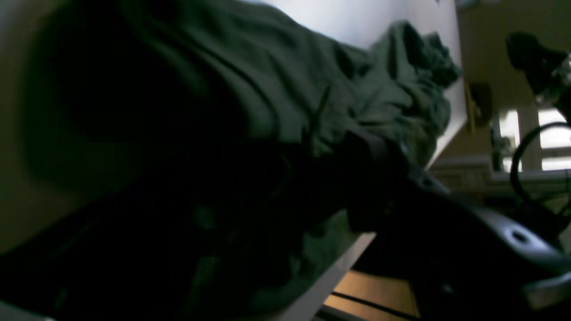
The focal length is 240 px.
What distance is there between the point at (502, 193) and the point at (482, 186) in centimeters? Number only.
5.1
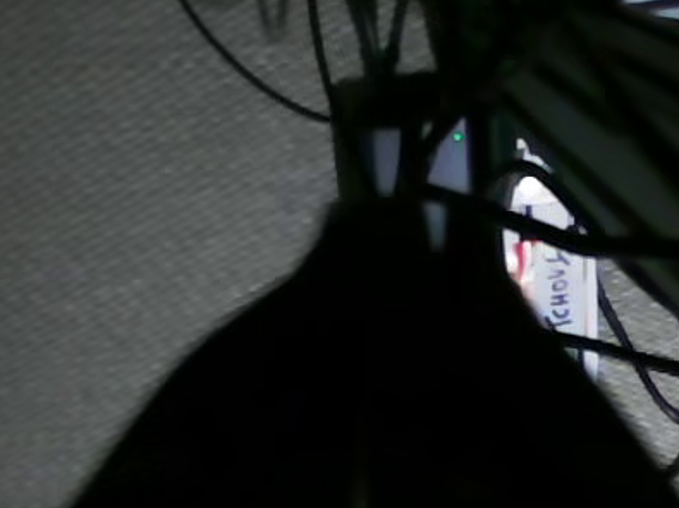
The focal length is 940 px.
What distance is there between the point at (24, 479) and the point at (148, 64) in centimeters? Number only.
32.2
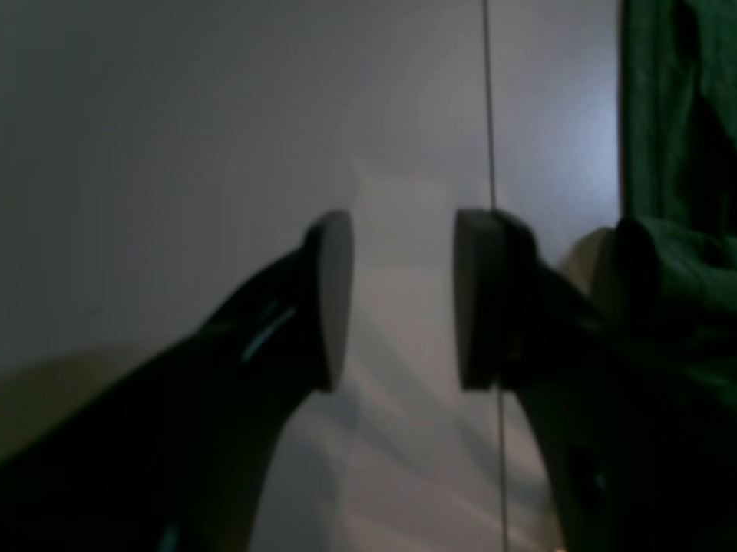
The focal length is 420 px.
What distance is there between the point at (67, 392) and the point at (47, 44) in centimeters? Number only.
11.4
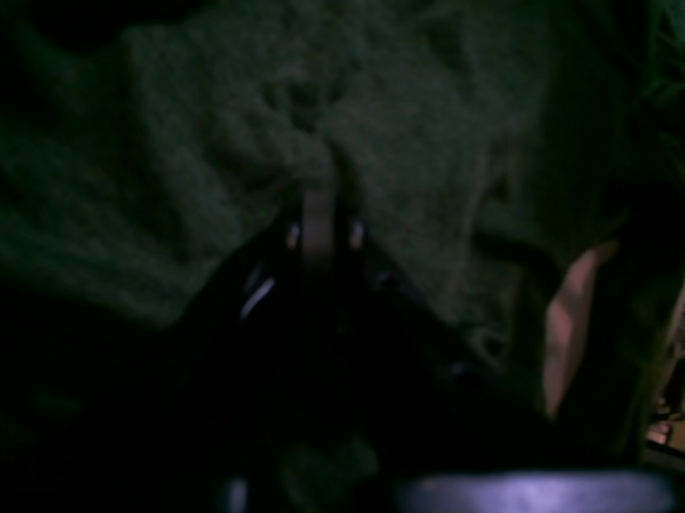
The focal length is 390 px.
What distance is there between the point at (409, 170) and the point at (180, 39) in centimeters? Number only.
8.0
